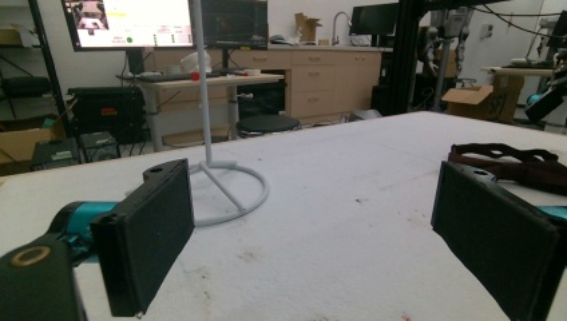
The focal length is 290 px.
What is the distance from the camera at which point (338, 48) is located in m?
3.083

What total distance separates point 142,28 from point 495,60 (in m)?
4.210

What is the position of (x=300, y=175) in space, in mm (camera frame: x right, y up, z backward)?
(19, -18, -340)

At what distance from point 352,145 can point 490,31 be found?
4.481 metres

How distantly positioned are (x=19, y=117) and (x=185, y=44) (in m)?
1.772

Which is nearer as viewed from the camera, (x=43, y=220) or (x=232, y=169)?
(x=43, y=220)

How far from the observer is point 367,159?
1.284 feet

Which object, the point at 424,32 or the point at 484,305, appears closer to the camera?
the point at 484,305

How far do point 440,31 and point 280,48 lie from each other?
5.850ft

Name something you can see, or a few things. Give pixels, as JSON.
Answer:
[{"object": "bow tie", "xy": [515, 163]}]

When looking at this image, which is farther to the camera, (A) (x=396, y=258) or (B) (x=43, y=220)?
(B) (x=43, y=220)

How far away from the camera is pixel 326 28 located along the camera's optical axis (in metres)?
3.361

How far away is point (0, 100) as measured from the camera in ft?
7.494

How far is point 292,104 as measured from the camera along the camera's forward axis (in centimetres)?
305.7

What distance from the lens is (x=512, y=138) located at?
489 mm

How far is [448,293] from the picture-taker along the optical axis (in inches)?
6.89

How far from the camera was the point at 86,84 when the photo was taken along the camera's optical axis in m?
2.598

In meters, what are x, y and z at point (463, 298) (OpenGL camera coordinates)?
(0.107, -0.082, -0.171)
